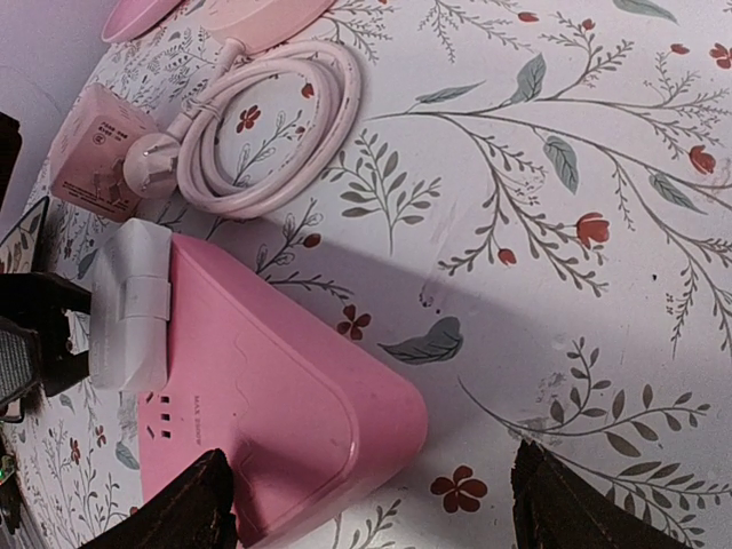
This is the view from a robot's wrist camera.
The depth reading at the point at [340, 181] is 6.1 inches.
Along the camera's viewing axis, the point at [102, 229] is 9.3 inches out.
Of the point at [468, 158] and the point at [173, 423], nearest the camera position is the point at [173, 423].
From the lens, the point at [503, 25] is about 5.6 inches away.
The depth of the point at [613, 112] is 4.5 inches.
